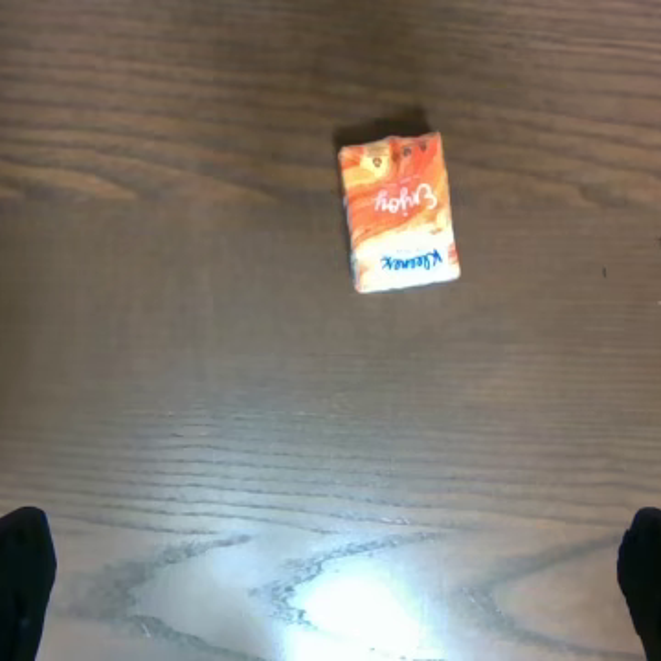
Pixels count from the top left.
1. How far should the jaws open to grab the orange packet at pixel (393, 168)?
2.0 in.
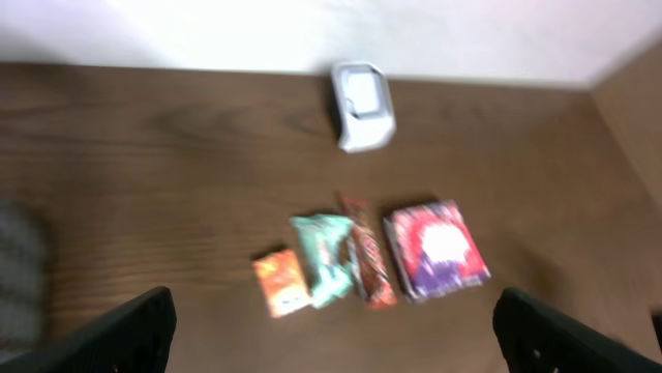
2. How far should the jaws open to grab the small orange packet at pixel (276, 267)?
2.0 in.
